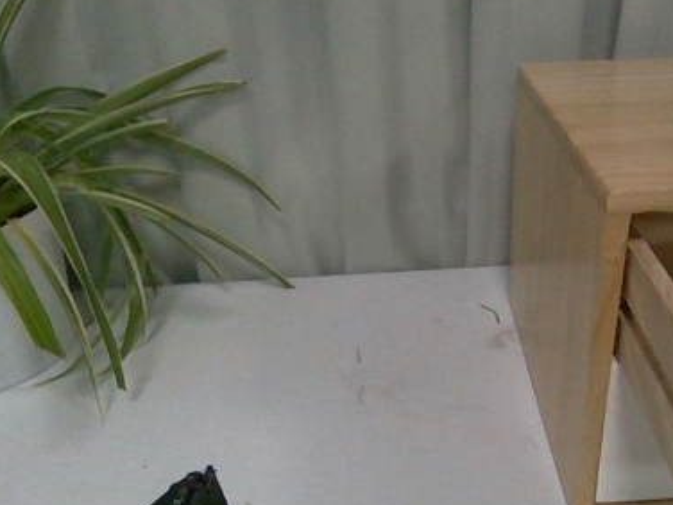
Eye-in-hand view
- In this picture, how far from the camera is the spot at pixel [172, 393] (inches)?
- Around 21.6 inches.
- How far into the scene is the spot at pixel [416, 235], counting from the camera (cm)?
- Around 67.2 centimetres.
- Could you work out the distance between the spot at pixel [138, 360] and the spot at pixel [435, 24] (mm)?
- Around 358 millimetres.
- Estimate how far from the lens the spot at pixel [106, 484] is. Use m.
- Around 0.467 metres.
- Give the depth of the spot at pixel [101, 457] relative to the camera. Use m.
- Around 0.491 metres.
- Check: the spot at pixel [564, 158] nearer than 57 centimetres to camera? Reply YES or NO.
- YES.
